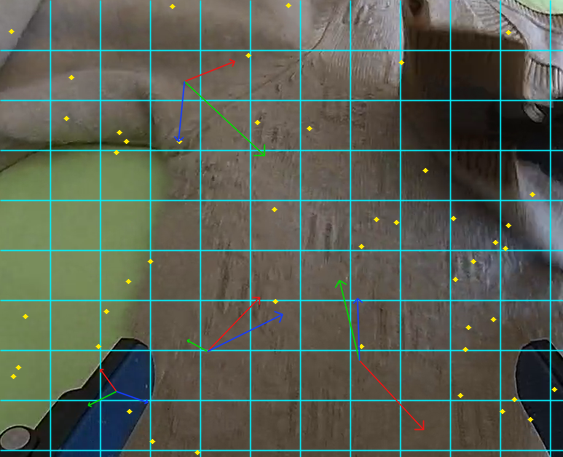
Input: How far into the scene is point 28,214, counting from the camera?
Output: 177mm
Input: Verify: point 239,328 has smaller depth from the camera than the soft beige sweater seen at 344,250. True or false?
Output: true
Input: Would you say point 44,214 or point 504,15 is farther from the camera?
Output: point 504,15
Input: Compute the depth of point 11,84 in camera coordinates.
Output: 184mm
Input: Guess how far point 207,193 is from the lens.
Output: 175mm
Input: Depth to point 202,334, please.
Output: 152mm
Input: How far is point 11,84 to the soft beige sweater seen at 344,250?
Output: 178mm
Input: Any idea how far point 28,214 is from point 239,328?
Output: 108mm
